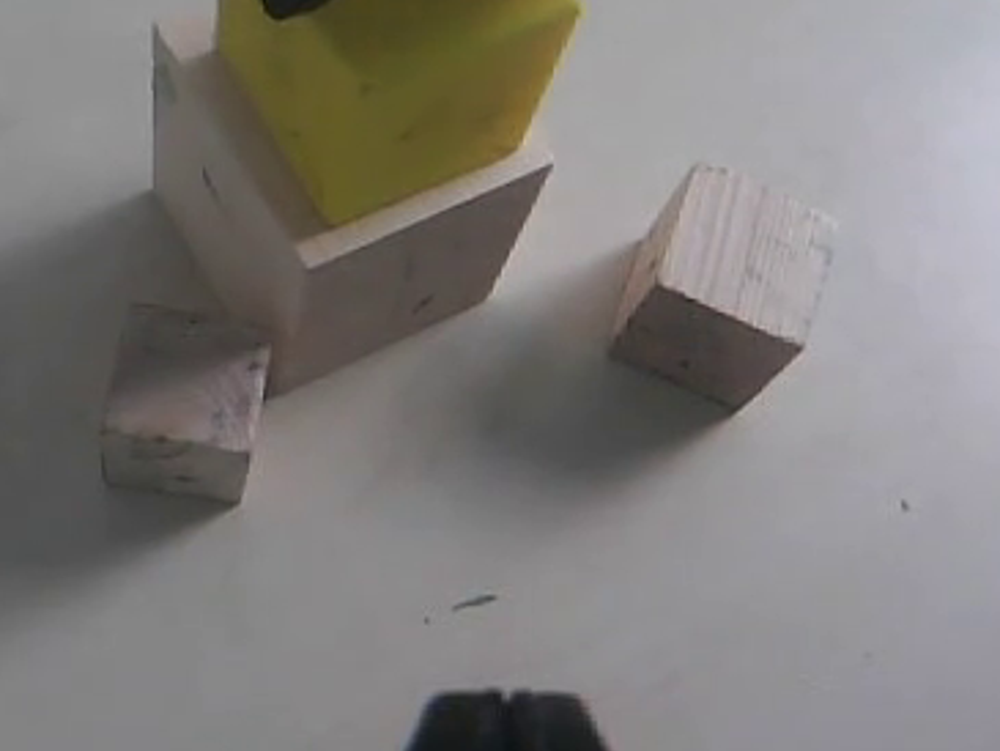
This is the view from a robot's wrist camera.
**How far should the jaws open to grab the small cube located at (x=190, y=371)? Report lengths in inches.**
1.5 in

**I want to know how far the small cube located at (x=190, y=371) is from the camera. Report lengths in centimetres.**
35.9 cm

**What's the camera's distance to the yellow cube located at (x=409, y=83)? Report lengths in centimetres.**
29.8 cm

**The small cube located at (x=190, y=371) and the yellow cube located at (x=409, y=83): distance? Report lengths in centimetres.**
10.7 cm

